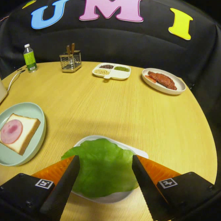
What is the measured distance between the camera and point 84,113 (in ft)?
0.939

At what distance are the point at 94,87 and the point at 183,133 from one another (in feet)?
1.093

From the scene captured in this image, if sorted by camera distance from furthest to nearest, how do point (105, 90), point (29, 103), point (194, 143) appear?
point (105, 90)
point (29, 103)
point (194, 143)

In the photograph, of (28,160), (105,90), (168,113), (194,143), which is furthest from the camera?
(105,90)

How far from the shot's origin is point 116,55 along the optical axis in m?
0.578

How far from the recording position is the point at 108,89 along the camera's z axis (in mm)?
373

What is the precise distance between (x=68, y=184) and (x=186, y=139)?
28.1cm

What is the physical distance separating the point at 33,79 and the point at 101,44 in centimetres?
43.8

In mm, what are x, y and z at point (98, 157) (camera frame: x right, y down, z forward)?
(-19, 83, 151)

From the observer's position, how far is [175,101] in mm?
338

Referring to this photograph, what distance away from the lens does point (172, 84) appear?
0.384 m

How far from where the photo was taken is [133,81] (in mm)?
423

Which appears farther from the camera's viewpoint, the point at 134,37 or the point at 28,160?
the point at 134,37

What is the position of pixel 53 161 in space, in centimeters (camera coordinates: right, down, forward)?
(-12.0, 12.1, 18.1)

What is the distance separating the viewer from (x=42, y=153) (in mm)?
189

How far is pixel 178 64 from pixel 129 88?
1.591 feet

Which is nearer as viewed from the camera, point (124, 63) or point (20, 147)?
point (20, 147)

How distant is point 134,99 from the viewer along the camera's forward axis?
1.107 feet

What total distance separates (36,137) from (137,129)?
243mm

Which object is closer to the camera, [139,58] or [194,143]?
[194,143]

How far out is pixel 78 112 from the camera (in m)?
0.290

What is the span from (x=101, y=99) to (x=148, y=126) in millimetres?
167

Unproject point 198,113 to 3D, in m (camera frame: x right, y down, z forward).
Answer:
(0.320, 0.009, 0.298)
